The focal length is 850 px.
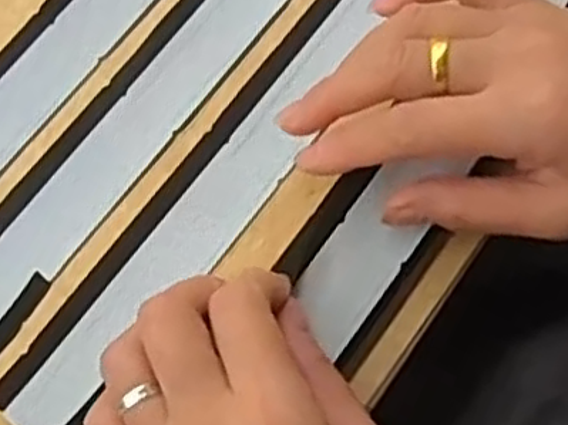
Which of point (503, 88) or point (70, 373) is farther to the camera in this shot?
point (70, 373)

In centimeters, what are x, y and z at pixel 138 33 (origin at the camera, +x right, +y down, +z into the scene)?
(-5.9, -7.3, 34.1)

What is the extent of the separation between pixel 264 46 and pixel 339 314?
0.113 m

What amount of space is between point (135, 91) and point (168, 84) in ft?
0.044

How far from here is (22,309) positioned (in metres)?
0.315

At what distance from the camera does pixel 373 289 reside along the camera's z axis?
30.8cm

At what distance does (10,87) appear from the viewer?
32.8cm

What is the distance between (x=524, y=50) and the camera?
10.82 inches

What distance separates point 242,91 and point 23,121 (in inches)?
3.47

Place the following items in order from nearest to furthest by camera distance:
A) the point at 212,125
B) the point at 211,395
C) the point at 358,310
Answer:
the point at 211,395 < the point at 358,310 < the point at 212,125

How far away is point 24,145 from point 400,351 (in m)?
0.162

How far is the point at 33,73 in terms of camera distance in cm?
33.0

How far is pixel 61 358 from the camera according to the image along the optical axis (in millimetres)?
314

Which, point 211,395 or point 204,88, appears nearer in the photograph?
point 211,395

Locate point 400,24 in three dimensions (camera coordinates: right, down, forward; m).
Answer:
(0.038, -0.062, 0.286)

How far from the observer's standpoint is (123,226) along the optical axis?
1.069ft

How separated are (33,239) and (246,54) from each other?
11.2 centimetres

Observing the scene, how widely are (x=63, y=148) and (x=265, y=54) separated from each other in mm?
89

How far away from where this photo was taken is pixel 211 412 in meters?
0.251

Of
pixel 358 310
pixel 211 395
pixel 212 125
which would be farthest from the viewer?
pixel 212 125

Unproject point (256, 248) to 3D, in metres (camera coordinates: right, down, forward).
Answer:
(-0.011, 0.013, 0.330)

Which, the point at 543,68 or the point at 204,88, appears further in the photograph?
the point at 204,88

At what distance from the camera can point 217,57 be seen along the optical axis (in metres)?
0.341
